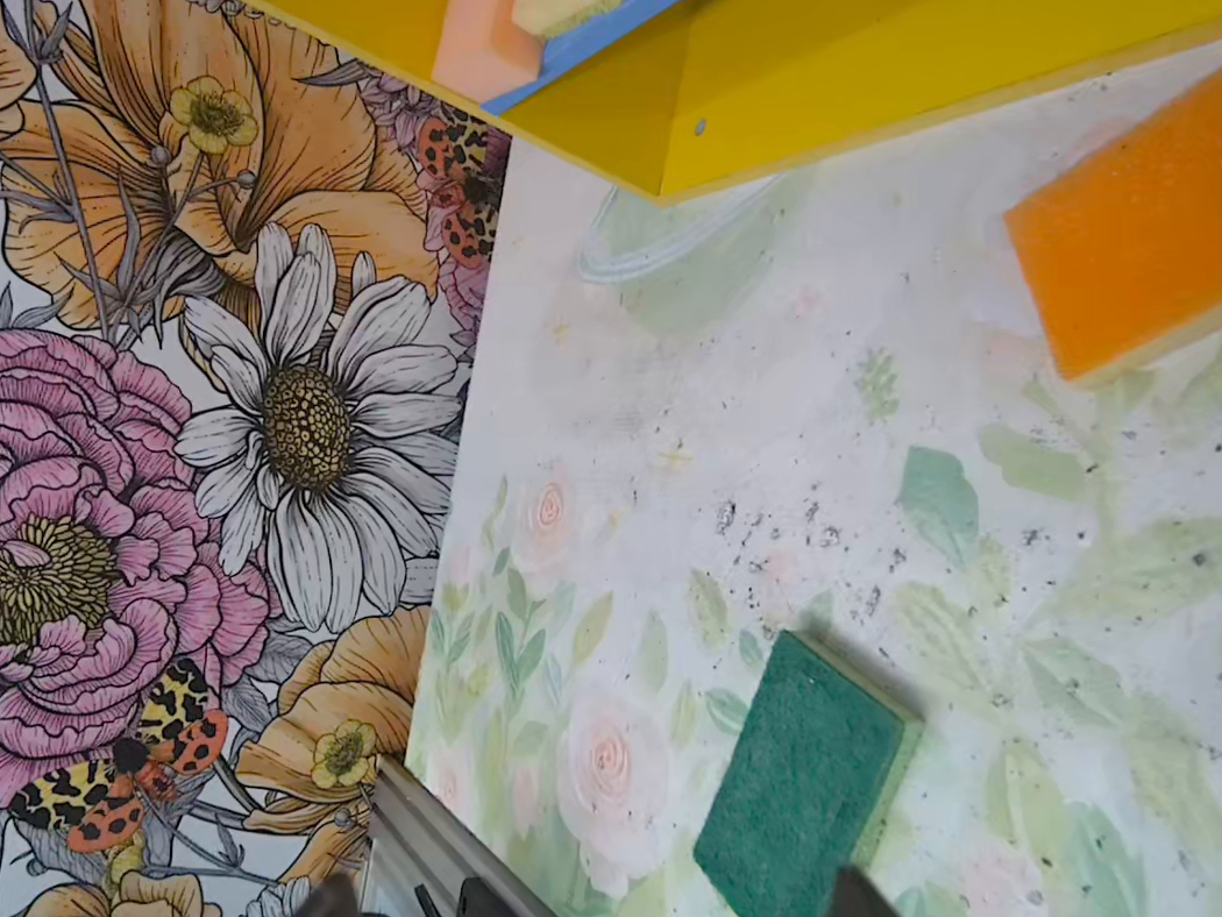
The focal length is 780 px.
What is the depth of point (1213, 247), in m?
0.243
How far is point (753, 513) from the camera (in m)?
0.408
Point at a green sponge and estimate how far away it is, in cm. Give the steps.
Location: (793, 820)
Edge pixels: (724, 778), (874, 837)
Span in the image = √((874 − 724)² + (837 − 778)²) = 161 px
Actual span ≈ 7.2 cm
Depth = focal length × actual span / span in the image = 780 × 7.2 / 161 = 34.9 cm
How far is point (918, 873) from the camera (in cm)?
30.5
